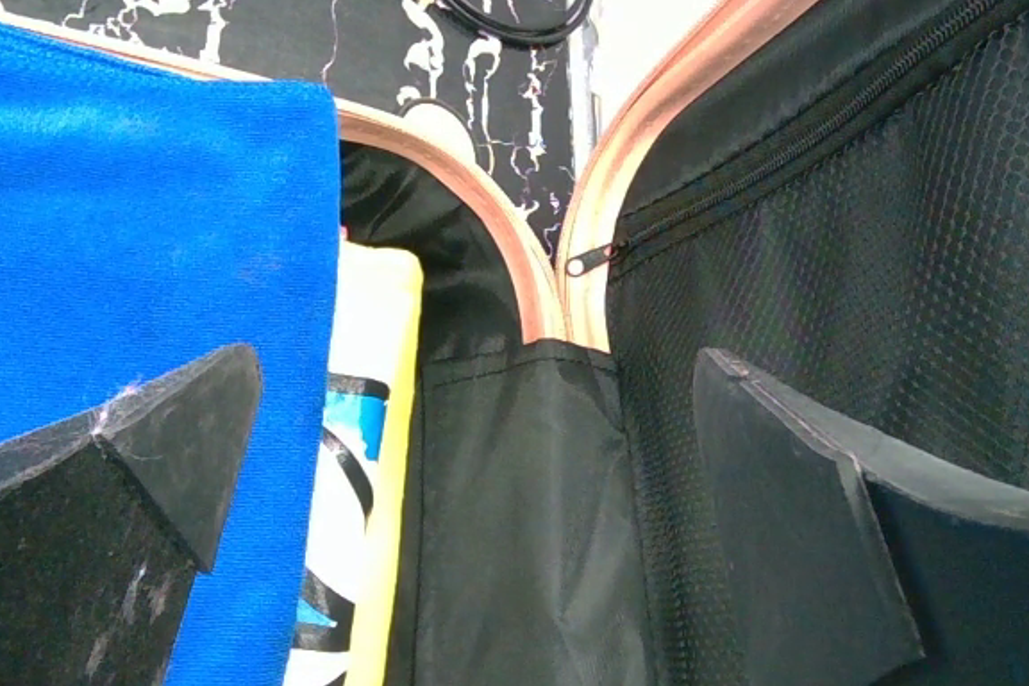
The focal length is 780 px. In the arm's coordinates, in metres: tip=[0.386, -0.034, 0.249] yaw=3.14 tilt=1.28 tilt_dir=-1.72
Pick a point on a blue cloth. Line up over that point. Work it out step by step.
Blue cloth: at (43, 211)
Going straight down, the gripper lands at: (324, 443)
Offset right in the image ≈ -0.087 m
Offset up in the image ≈ 0.061 m
Image right, in the arm's axes = (cos(yaw), sin(yaw)) = (cos(3.14), sin(3.14)) = (-1.000, 0.002)
Image up, in the arm's axes = (-sin(yaw), cos(yaw)) = (-0.002, -1.000)
Move = offset right × image right + offset up × image up = -0.087 × (-1.000, 0.002) + 0.061 × (-0.002, -1.000) = (0.087, -0.061) m
Target = tip + move = (0.386, -0.034) + (0.087, -0.061) = (0.473, -0.095) m
Length of the move = √(0.087² + (-0.061)²) = 0.106 m
Lined up before the move (within 0.02 m)? 0.106 ≥ 0.02, so no
